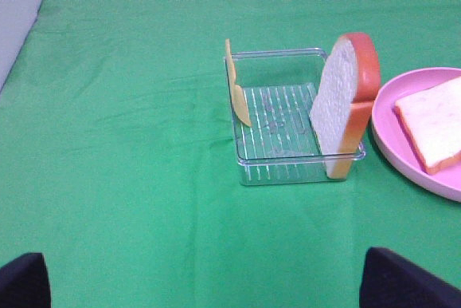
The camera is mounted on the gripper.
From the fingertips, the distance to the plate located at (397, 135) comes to 43.8 centimetres.
